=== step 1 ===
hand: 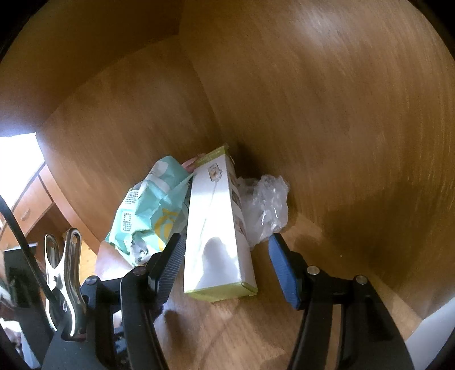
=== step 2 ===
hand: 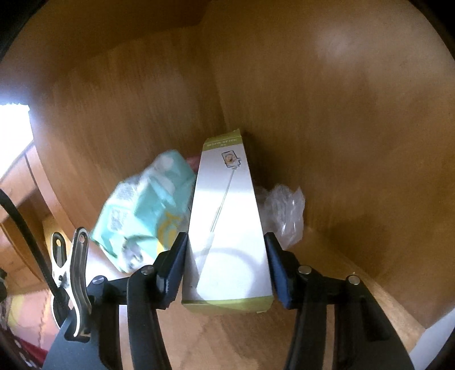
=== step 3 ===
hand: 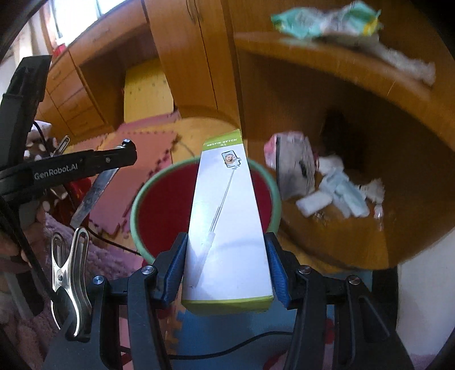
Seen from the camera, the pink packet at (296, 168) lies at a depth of 39 cm.
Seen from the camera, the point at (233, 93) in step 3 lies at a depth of 56 cm.
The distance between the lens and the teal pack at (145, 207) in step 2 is 13 cm.
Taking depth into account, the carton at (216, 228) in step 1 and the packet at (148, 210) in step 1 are 7 cm apart.
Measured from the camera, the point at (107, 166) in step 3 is 13 cm away.
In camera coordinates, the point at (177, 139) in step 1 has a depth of 31 cm.
